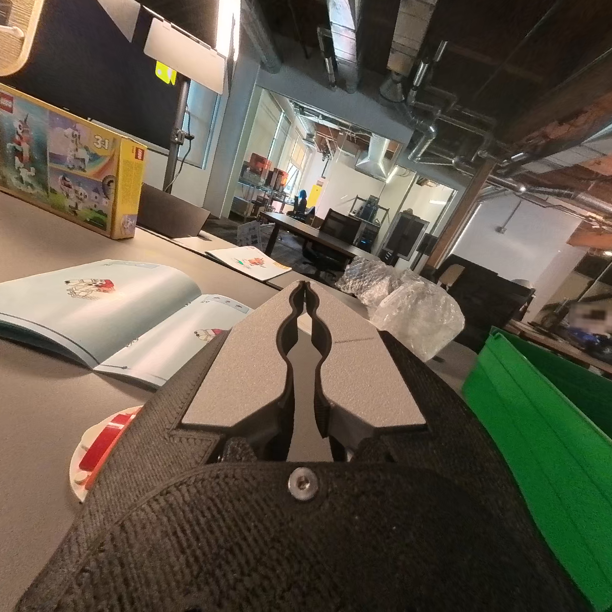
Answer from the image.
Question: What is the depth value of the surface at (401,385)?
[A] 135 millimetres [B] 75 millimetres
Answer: B

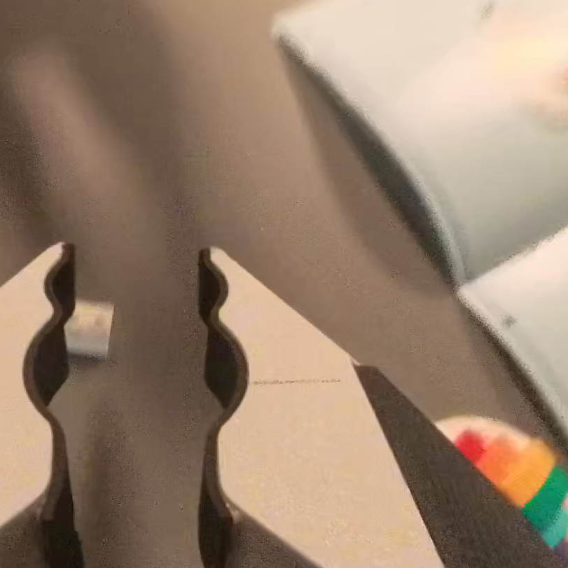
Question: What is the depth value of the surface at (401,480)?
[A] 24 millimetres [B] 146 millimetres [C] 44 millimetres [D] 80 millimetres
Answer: D

